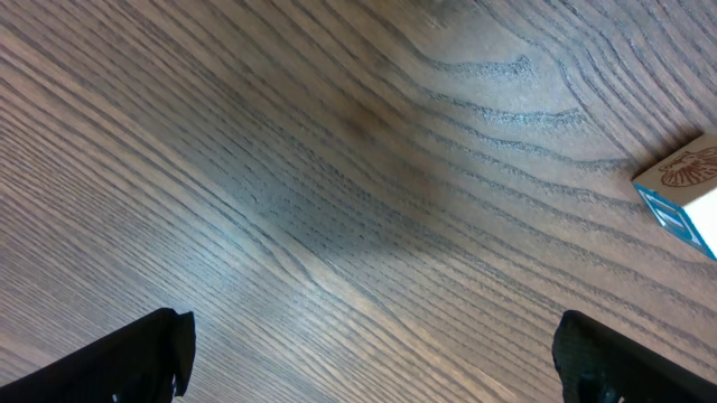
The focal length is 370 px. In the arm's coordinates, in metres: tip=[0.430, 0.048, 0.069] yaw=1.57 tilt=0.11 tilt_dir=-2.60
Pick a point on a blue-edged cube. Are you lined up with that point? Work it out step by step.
Blue-edged cube: pixel (676, 186)
Going straight down, the gripper lands at: (366, 218)
Gap right in the picture: about 0.112 m
Gap up in the picture: about 0.026 m
Picture right, in the arm's axes = (cos(yaw), sin(yaw)) = (cos(1.57), sin(1.57)) = (0.001, 1.000)
Picture up, in the arm's axes = (-sin(yaw), cos(yaw)) = (-1.000, 0.001)
Move = gap right * picture right + gap up * picture up = 0.112 * (0.001, 1.000) + 0.026 * (-1.000, 0.001) = (-0.026, 0.112) m
New position = tip + move = (0.430, 0.048) + (-0.026, 0.112) = (0.404, 0.160) m
Length of the move = sqrt((-0.026)^2 + 0.112^2) = 0.115 m
Lined up (within 0.02 m)? 0.115 >= 0.02, so no
